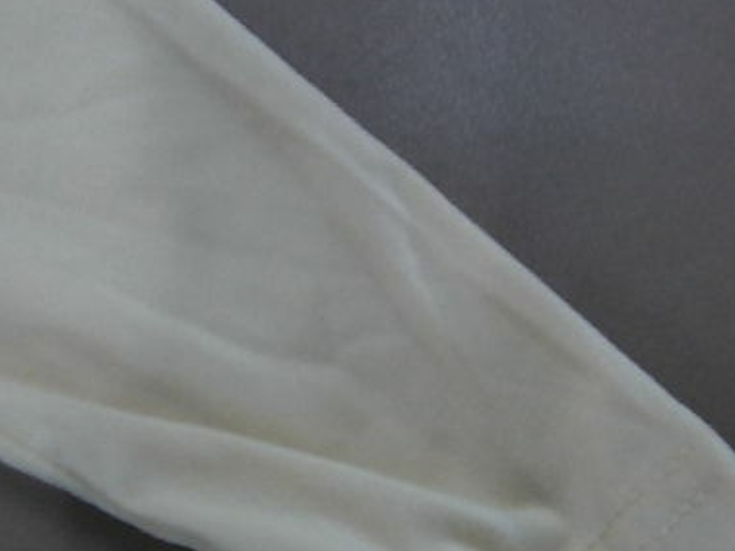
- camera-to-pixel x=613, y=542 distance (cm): 16.9
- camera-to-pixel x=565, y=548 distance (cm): 16.9
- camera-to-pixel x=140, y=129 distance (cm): 19.9
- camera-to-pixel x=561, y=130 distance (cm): 19.4
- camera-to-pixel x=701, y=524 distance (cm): 16.7
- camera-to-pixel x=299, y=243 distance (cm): 19.1
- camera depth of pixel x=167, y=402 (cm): 18.4
